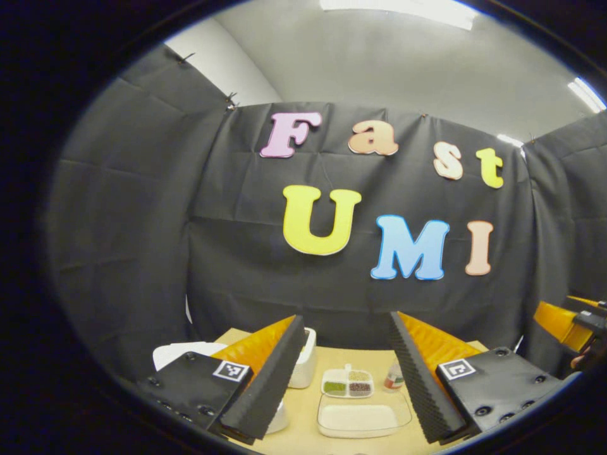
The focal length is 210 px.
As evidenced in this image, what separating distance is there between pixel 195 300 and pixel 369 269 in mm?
843

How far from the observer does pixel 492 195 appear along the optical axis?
0.64 m

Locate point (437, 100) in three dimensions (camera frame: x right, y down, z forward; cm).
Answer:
(136.6, -165.1, 143.1)

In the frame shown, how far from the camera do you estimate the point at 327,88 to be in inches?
73.93

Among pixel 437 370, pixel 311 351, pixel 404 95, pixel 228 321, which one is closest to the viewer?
pixel 437 370

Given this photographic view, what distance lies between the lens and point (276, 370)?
80mm

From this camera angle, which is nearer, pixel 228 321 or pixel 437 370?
pixel 437 370

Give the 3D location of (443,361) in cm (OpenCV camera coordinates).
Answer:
(6.5, 7.8, 6.1)

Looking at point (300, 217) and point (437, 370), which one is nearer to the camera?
point (437, 370)

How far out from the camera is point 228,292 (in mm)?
819

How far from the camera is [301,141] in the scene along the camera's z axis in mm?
852

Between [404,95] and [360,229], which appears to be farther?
[404,95]

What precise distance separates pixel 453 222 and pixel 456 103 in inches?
77.42

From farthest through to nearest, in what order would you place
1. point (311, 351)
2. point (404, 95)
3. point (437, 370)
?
point (404, 95), point (311, 351), point (437, 370)

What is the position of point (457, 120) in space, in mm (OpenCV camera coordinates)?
(1757, -1527, 1569)

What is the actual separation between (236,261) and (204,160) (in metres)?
0.58

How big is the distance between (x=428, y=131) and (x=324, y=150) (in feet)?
1.75

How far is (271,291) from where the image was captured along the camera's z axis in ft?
2.59

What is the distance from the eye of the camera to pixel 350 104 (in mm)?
842

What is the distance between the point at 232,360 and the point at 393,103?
105.45 inches

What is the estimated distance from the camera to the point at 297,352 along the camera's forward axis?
0.12 meters

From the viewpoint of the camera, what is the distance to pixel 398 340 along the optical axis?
0.10 metres

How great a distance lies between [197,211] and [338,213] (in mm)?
666
